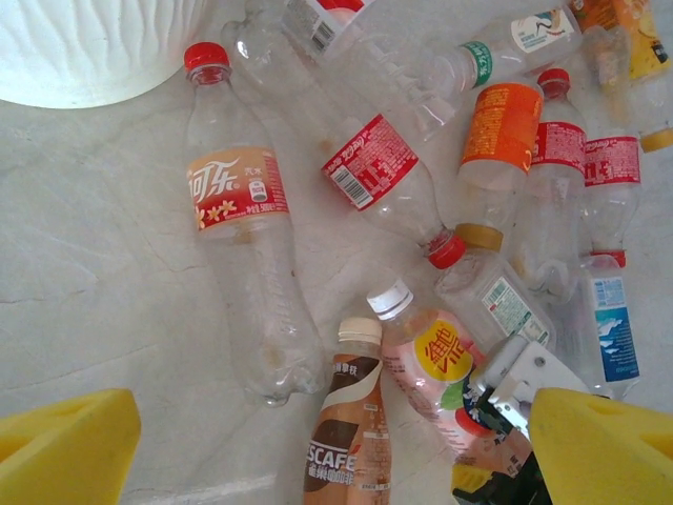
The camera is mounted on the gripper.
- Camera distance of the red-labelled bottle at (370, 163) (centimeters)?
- 29.3 centimeters
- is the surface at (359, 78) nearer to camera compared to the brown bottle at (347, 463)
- no
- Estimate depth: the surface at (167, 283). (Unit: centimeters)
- 29.0 centimeters
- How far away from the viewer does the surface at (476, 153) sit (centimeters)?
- 35.7 centimeters
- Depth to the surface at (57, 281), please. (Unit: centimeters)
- 26.7 centimeters
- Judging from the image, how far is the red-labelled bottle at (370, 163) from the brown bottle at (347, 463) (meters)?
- 0.202 meters
